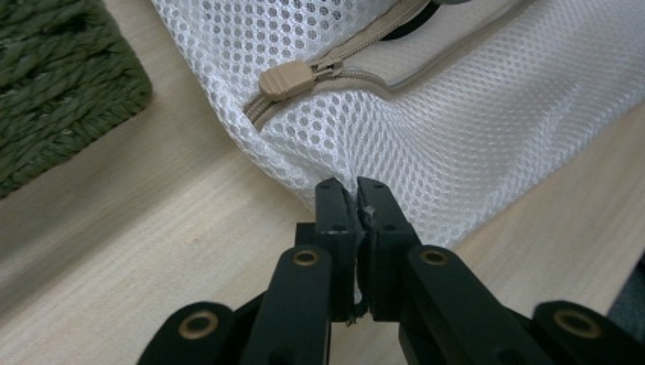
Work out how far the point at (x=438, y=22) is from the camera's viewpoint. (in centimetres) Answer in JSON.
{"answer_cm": 14}
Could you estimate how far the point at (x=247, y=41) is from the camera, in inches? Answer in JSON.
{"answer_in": 4}
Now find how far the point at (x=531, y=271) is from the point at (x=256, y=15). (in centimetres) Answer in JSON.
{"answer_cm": 14}
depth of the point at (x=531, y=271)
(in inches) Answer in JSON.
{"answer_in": 5}
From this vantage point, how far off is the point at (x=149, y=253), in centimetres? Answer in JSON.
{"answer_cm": 12}
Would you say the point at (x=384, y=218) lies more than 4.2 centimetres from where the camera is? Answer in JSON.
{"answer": true}
